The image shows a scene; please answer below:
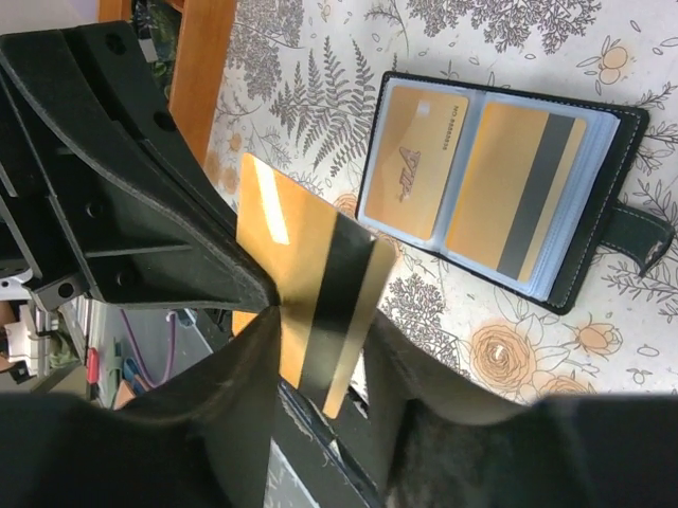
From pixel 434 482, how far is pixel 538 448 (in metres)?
0.029

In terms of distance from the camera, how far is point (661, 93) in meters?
0.205

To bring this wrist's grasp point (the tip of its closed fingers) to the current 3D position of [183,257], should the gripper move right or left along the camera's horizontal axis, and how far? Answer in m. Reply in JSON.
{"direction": "left", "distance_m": 0.050}

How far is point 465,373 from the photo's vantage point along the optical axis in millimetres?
289

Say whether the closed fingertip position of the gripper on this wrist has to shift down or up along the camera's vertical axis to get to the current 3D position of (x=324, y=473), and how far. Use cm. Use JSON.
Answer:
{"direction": "down", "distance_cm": 17.0}

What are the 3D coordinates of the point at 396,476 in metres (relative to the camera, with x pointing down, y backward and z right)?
(0.035, -0.071, 0.009)

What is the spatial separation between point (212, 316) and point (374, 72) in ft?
1.044

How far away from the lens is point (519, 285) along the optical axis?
9.75 inches

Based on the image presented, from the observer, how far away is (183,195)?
0.155 metres

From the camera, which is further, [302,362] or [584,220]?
[584,220]

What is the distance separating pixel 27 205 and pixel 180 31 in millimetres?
310

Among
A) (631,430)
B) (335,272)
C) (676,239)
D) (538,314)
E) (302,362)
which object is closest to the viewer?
(631,430)

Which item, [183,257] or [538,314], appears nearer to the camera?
[183,257]

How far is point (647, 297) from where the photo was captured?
0.215m

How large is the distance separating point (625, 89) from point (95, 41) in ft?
0.737

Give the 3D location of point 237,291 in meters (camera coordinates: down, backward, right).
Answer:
(0.013, -0.152, -0.034)

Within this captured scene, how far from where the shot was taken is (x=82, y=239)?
0.168m

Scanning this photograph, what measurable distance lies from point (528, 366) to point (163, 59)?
0.419m

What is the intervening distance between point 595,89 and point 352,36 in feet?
0.574

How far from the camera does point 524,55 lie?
0.245 m

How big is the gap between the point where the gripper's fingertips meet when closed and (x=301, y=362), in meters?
0.019

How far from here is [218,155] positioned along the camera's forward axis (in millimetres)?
482

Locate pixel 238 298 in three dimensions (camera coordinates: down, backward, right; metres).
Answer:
(0.015, -0.154, -0.034)

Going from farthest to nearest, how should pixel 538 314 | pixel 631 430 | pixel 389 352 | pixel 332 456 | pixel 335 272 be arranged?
pixel 332 456, pixel 538 314, pixel 335 272, pixel 389 352, pixel 631 430

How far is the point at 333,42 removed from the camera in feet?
1.134

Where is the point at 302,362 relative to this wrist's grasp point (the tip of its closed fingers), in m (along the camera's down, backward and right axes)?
(0.017, -0.006, -0.007)

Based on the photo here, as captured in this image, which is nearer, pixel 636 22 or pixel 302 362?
pixel 302 362
